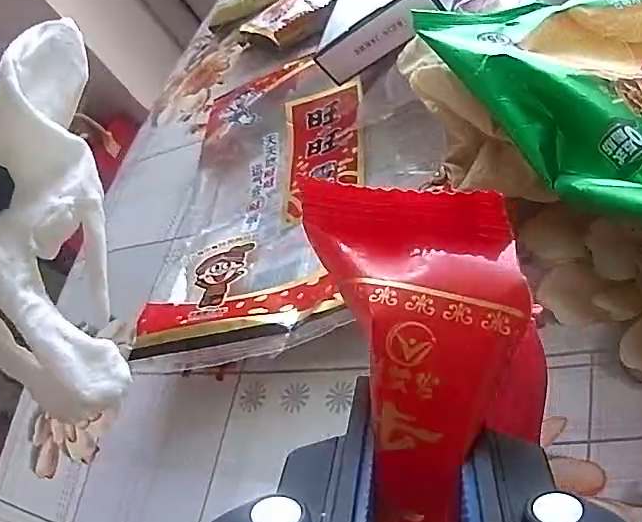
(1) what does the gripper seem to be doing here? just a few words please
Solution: picking up a packet
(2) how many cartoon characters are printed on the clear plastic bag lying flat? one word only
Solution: one
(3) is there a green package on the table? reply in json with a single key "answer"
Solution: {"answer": "yes"}
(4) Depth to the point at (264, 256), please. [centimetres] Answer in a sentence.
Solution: The distance between the camera and the point at (264, 256) comes out to 32.7 centimetres.
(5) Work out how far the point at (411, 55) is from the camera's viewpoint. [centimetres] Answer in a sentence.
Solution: From the lens, the point at (411, 55) is about 29.2 centimetres away.
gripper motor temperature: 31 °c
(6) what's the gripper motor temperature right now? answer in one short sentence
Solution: the gripper motor is at 31 °c.
